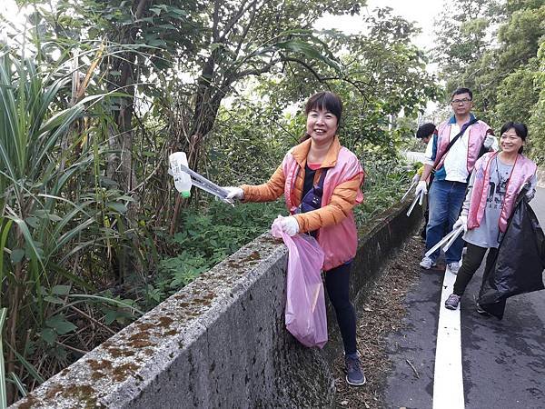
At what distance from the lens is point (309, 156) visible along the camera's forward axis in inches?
97.7

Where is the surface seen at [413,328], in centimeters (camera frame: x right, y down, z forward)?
(113, 99, 352)

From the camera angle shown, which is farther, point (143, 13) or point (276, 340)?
point (143, 13)

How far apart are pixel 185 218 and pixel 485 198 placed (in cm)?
244

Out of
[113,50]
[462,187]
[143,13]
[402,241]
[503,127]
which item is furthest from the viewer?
[402,241]

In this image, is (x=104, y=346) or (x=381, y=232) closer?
(x=104, y=346)

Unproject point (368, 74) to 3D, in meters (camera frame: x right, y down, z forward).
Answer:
(1.14, -1.54, 5.25)

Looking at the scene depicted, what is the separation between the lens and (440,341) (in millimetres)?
3324

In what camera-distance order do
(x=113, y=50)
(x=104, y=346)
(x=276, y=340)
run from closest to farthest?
1. (x=104, y=346)
2. (x=276, y=340)
3. (x=113, y=50)

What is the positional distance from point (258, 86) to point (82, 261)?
13.0ft

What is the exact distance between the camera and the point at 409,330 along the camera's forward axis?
3.49 metres

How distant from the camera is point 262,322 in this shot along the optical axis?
196cm

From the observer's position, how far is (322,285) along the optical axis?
2320mm

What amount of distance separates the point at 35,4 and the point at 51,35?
42cm

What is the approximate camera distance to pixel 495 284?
3.55m

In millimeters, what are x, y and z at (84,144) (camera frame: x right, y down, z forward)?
(-951, -306, 2240)

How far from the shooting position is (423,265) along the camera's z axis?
4.94 metres

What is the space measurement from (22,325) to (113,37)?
6.83ft

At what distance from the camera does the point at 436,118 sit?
35.5m

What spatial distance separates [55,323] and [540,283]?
346 centimetres

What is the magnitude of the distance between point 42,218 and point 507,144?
347 centimetres

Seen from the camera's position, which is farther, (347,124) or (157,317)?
(347,124)

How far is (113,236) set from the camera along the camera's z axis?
2.14m
